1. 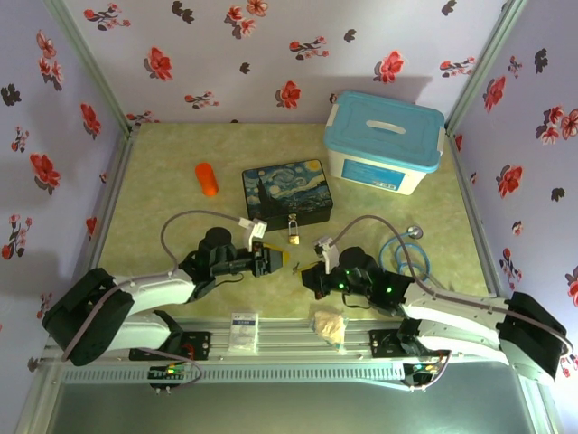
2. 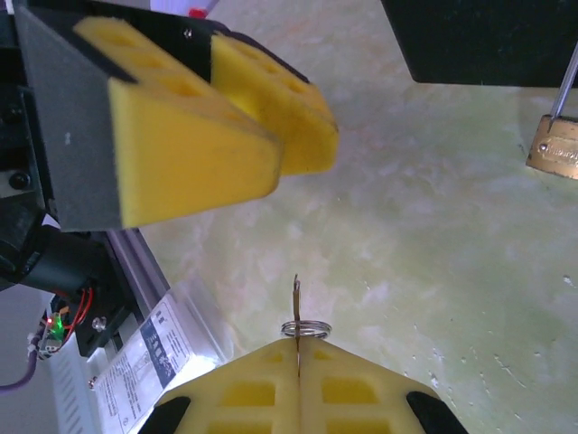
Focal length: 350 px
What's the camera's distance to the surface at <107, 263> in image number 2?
368 mm
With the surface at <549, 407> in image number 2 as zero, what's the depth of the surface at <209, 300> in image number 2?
132 mm
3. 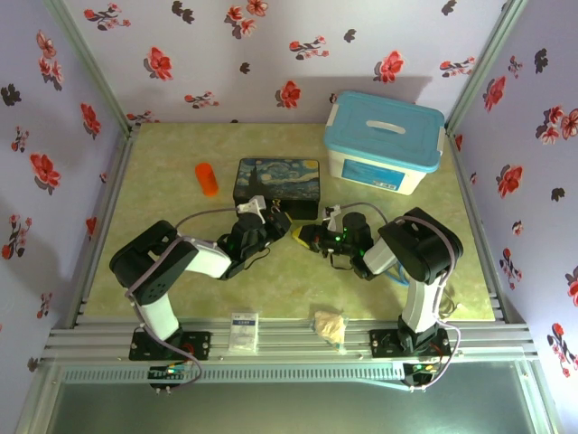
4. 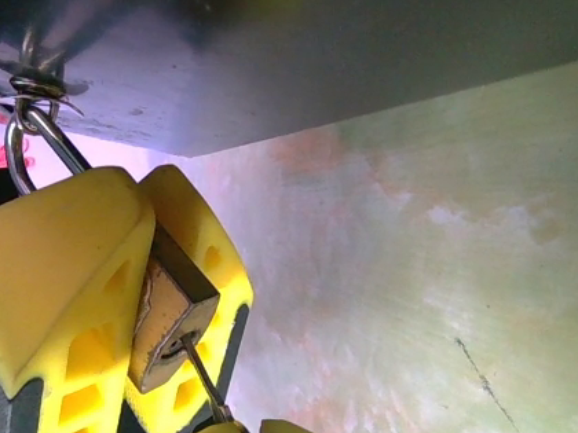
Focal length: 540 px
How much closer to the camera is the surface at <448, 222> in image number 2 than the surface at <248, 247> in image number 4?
112 mm
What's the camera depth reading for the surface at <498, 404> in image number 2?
150 mm
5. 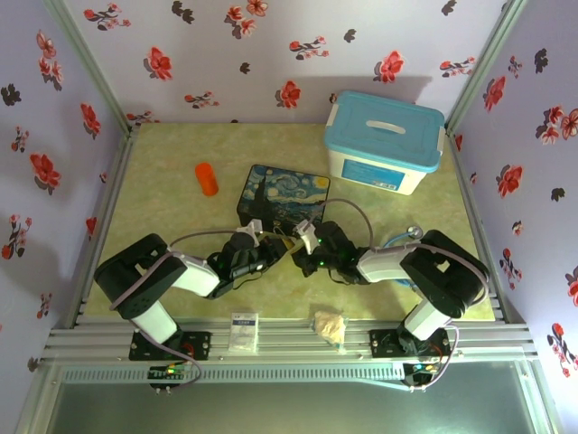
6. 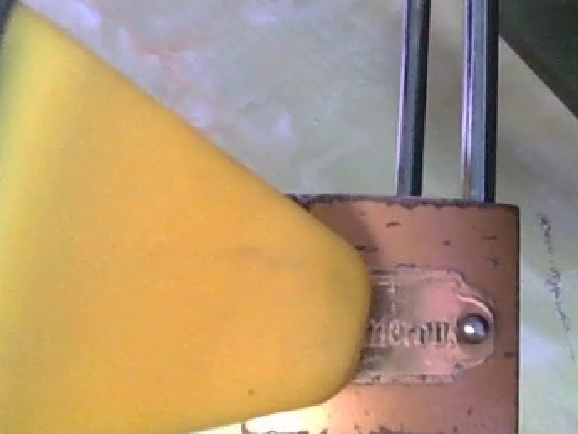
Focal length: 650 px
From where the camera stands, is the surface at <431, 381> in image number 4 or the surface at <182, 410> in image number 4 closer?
The surface at <182, 410> in image number 4
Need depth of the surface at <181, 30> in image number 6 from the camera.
181 mm
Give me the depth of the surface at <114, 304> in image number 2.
327 mm
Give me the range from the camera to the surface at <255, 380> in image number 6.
58 mm
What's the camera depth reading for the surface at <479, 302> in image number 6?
66 mm
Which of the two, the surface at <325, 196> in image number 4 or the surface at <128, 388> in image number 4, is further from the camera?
The surface at <325, 196> in image number 4
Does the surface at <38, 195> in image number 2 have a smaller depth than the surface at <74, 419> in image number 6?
No
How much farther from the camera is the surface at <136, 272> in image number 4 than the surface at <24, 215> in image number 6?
43 mm
